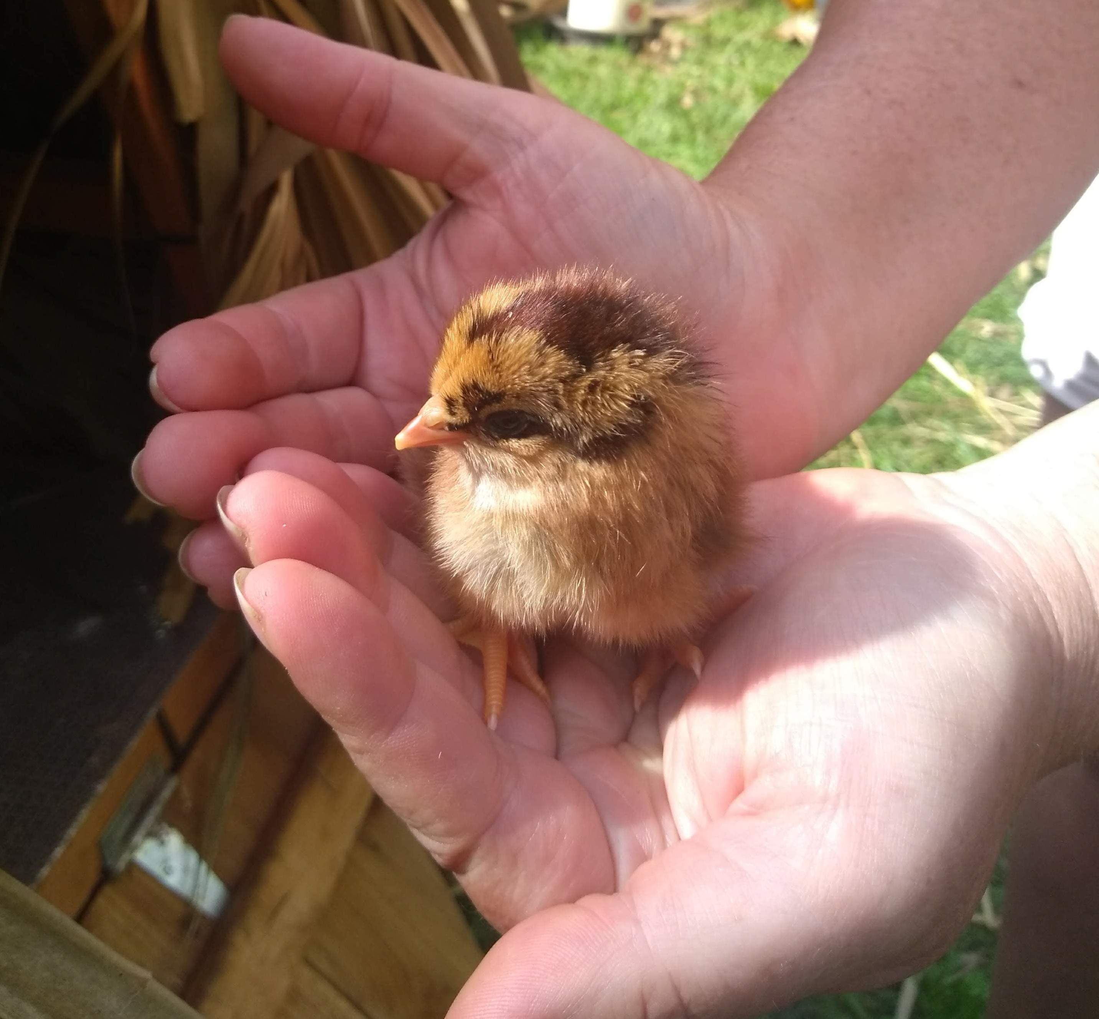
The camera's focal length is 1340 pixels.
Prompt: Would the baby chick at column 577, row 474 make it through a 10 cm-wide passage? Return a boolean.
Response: True

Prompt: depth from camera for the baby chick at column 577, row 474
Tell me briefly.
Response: Roughly 25.5 cm.

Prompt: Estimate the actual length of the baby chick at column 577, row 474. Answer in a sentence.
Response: It's 8.5 cm long.

